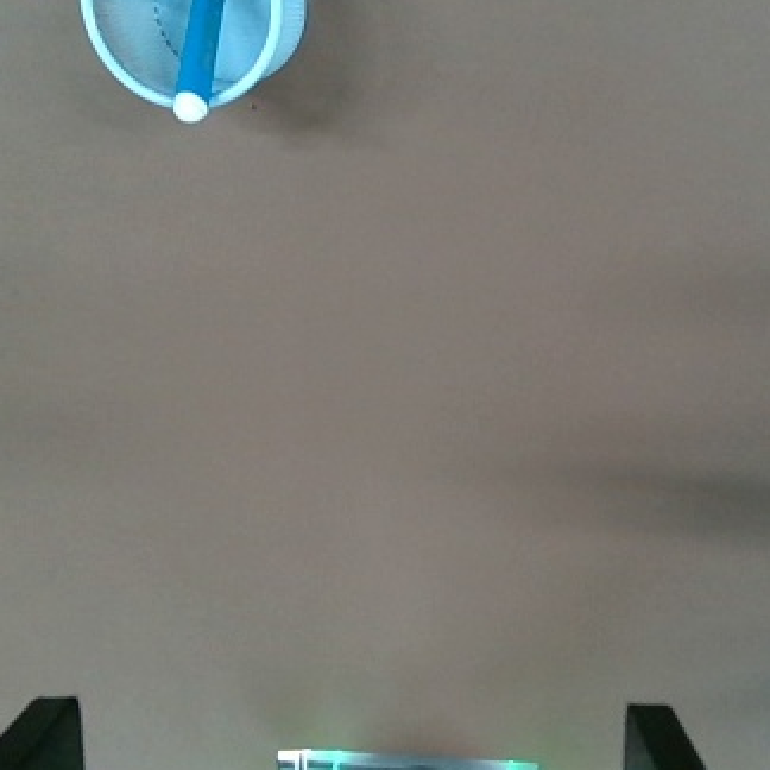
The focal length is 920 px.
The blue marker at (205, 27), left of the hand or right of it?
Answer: Left
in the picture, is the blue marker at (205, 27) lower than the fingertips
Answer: No
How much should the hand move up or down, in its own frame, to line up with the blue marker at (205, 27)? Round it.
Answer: Up by 20 centimetres
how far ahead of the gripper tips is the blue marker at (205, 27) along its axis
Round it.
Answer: 28 centimetres
